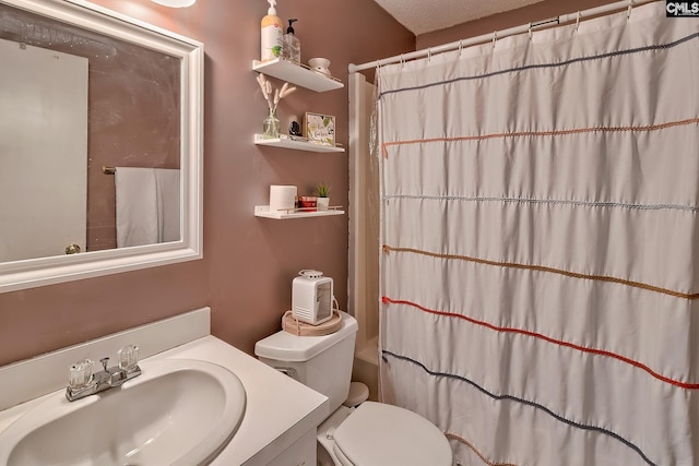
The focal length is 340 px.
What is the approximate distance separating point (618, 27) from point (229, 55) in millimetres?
1391

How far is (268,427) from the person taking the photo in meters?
0.80

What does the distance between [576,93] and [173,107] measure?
1.44 metres

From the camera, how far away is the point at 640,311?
1213 millimetres

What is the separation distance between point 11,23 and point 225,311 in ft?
3.27

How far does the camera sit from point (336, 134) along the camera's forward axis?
1788 mm

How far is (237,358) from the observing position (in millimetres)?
1096

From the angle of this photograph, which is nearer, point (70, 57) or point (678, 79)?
point (70, 57)

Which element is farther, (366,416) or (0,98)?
(366,416)

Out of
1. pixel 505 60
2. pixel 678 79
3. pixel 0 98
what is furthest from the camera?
pixel 505 60

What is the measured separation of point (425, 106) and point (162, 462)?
5.34ft

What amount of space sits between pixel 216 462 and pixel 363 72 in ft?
6.08

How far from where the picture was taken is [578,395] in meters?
1.32

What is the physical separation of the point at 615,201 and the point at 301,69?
4.20ft

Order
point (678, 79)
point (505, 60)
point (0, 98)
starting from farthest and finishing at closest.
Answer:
point (505, 60) > point (678, 79) > point (0, 98)

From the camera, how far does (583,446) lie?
1.32 meters

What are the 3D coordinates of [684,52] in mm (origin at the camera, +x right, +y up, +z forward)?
(1075, 579, 1096)

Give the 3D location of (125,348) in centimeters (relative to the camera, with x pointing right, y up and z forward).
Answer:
(-63, -32, 95)

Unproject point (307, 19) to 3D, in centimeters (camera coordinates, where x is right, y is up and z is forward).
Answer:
(-19, 98, 157)

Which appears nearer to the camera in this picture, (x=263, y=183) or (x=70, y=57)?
(x=70, y=57)

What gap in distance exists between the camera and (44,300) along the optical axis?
885mm

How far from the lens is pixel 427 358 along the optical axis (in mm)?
1669

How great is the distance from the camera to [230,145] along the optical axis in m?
1.27
